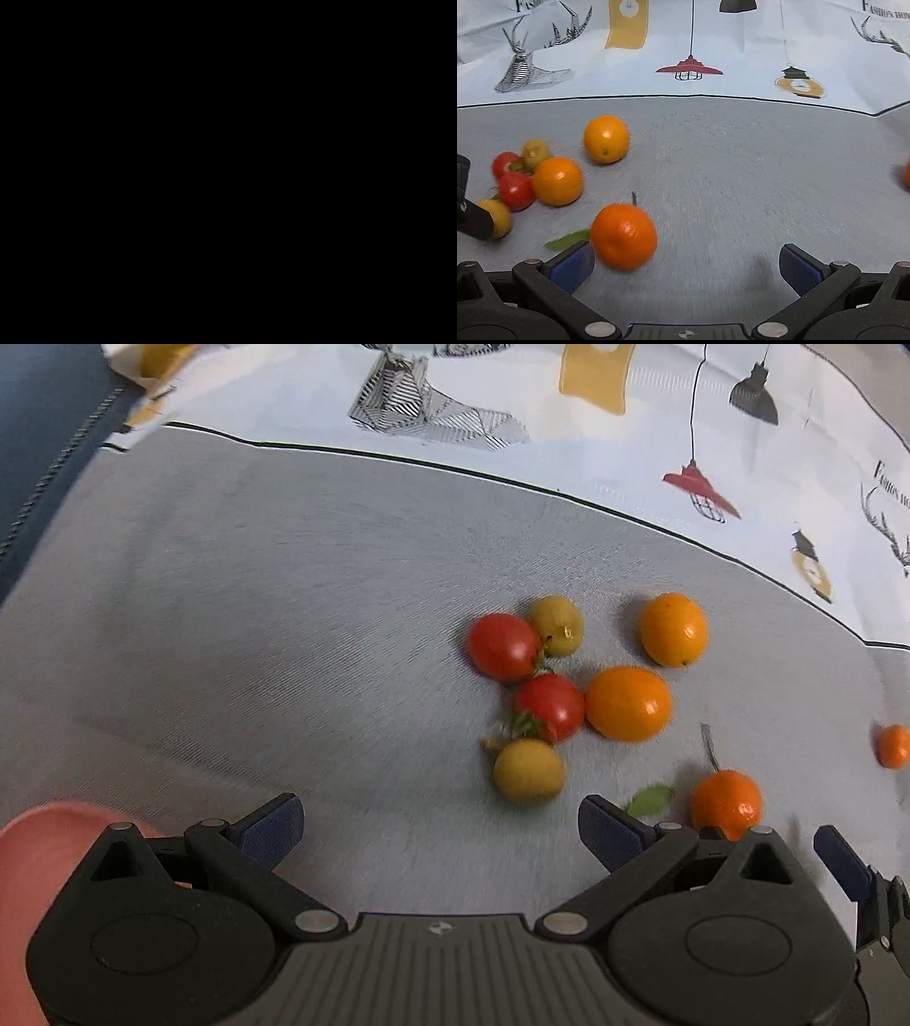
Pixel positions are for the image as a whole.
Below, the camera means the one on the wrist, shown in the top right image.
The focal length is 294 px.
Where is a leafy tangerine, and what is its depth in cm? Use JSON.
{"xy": [624, 237], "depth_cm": 15.2}
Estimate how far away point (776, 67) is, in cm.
35.7
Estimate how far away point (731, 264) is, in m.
0.17
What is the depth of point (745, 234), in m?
0.18
